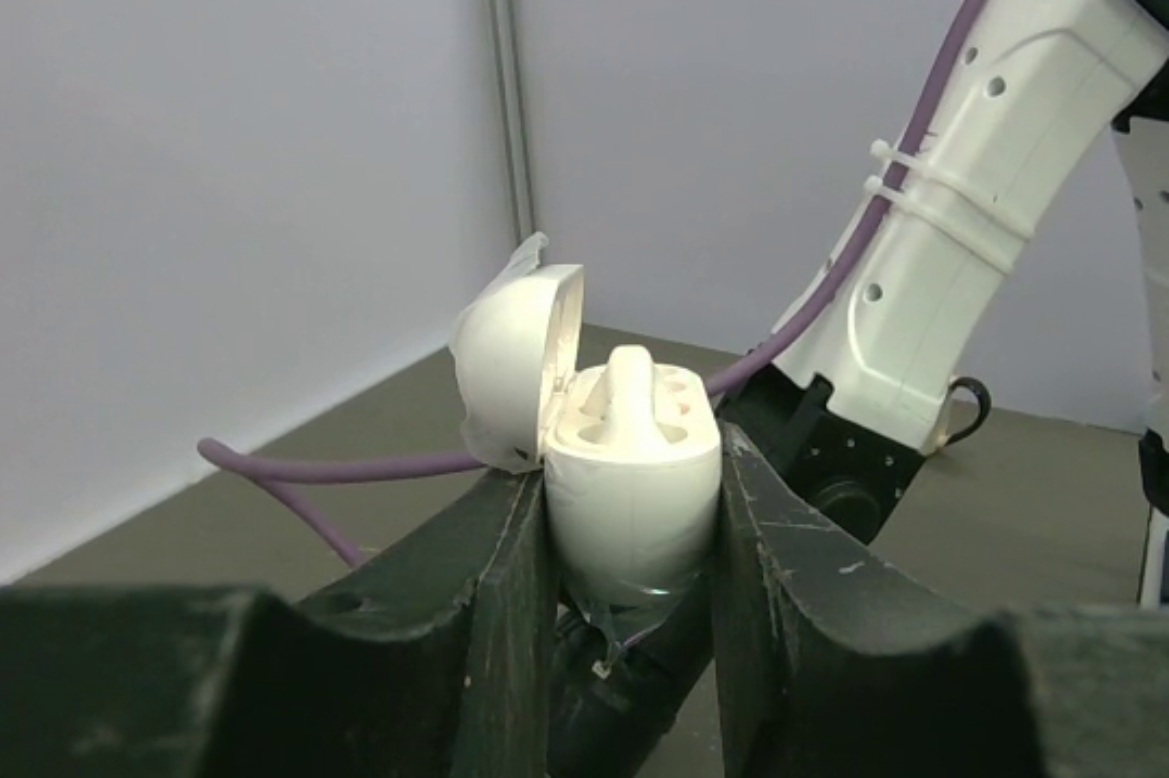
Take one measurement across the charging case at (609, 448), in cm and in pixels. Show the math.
Real size ≈ 4.7 cm
Endpoints: (494, 285), (697, 572)
Size in pixels = √((697 - 494)² + (572 - 285)²) = 352 px
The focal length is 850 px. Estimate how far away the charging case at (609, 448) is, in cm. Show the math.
Distance = focal length × real size / size in pixels = 850 × 4.7 / 352 = 11.3 cm
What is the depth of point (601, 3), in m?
0.93
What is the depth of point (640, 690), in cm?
33.2
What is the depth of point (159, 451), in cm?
74.0
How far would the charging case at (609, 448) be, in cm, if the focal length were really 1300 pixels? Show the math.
Distance = focal length × real size / size in pixels = 1300 × 4.7 / 352 = 17.4 cm
